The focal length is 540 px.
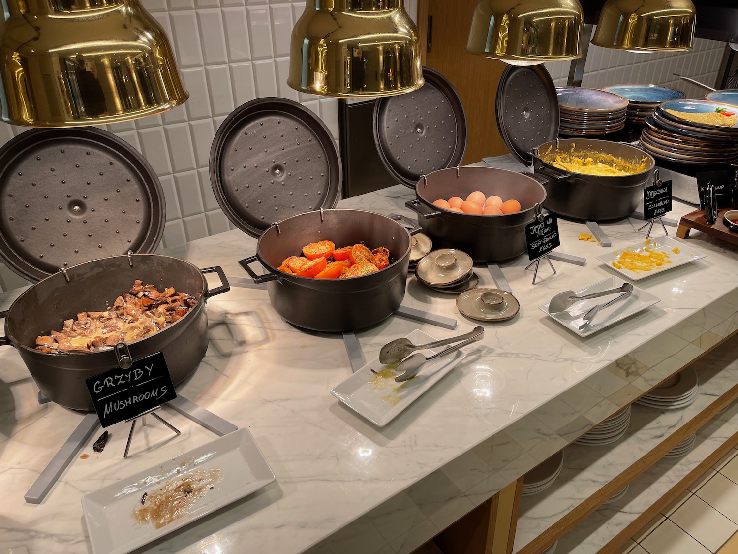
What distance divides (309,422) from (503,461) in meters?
0.40

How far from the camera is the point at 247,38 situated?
2119 millimetres

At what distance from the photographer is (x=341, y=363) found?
1.17 m

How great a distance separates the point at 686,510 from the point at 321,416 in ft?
4.83

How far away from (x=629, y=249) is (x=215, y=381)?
1196 millimetres

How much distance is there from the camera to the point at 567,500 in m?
1.42

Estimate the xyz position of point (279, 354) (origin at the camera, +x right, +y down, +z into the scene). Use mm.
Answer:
(-197, 171, 1190)

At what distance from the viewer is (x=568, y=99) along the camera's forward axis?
2.23m

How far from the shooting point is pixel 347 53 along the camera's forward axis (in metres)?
0.79

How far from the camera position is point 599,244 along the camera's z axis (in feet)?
5.33

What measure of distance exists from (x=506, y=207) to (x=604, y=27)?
1.67ft

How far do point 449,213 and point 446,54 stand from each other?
1790mm

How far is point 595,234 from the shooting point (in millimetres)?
1659

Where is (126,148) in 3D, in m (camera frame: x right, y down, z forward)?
(-0.60, -0.32, 1.34)

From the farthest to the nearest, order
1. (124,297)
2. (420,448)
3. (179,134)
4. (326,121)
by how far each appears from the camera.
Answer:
1. (326,121)
2. (179,134)
3. (124,297)
4. (420,448)

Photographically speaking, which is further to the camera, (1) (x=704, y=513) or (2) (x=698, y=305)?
(1) (x=704, y=513)

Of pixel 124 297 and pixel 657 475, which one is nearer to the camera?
pixel 124 297

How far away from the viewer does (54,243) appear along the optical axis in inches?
50.3

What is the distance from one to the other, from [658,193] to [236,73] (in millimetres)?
1596

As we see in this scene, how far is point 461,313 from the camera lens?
4.32 ft

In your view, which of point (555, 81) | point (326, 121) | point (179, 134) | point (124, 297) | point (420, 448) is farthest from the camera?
point (555, 81)

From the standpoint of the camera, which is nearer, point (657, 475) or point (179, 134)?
point (657, 475)

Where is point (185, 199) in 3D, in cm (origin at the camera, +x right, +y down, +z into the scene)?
(-76, -32, 225)
